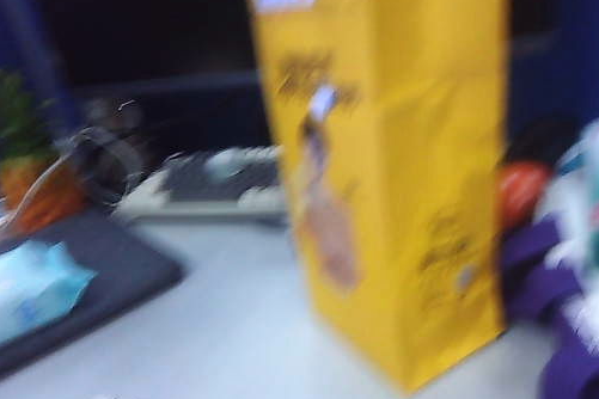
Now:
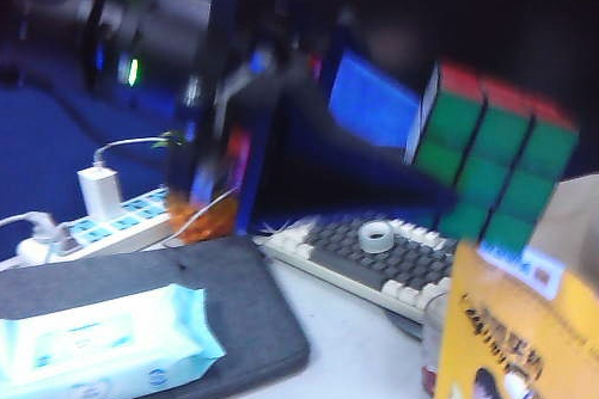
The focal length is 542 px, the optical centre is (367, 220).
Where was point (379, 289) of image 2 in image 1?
[236, 202]
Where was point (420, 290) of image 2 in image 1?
[276, 187]
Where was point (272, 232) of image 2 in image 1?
[121, 197]
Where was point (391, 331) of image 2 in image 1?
[257, 233]
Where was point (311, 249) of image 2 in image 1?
[165, 194]
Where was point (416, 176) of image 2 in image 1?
moved
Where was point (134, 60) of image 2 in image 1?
moved
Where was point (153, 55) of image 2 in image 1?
moved
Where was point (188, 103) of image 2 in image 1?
moved
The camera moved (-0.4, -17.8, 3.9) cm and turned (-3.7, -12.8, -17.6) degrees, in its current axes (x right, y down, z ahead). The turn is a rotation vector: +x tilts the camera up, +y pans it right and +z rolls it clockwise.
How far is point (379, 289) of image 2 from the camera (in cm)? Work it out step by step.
Same point in image 1: (236, 202)
Lens distortion: small
Corrected for the turn = (236, 202) rotated by (3.7, 12.8, 17.6) degrees = (374, 148)
Parallax in y = 148 - 289 = -141 px
Pixels from centre = 148 - 220 = -72 px
Depth = (focal length * move down - pixels from centre * move ahead) / parallax = (542 * (-17.8) - (-72) * 3.9) / (-141) = (-9647.6 - (-280.8)) / (-141) = -9366.8 / (-141) = 66.4 cm
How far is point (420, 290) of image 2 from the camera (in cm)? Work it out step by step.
Same point in image 1: (276, 187)
Lens distortion: small
Corrected for the turn = (276, 187) rotated by (3.7, 12.8, 17.6) degrees = (415, 145)
Parallax in y = 145 - 290 = -145 px
Pixels from centre = 145 - 220 = -75 px
Depth = (focal length * move down - pixels from centre * move ahead) / parallax = (542 * (-17.8) - (-75) * 3.9) / (-145) = (-9647.6 - (-292.5)) / (-145) = -9355.1 / (-145) = 64.5 cm
